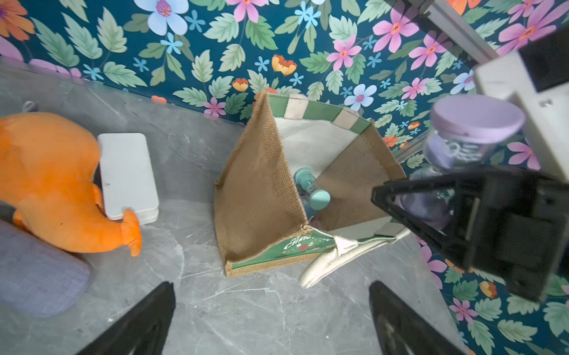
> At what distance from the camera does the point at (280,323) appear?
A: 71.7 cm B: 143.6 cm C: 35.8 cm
C: 35.8 cm
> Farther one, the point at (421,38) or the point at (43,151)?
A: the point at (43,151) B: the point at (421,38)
B: the point at (421,38)
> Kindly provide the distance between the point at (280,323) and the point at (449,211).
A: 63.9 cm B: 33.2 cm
B: 33.2 cm
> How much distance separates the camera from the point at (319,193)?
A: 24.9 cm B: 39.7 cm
B: 39.7 cm
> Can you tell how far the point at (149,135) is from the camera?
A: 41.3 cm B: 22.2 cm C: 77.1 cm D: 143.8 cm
A: 41.3 cm
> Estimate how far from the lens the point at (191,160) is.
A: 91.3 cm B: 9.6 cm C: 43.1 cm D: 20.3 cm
C: 43.1 cm
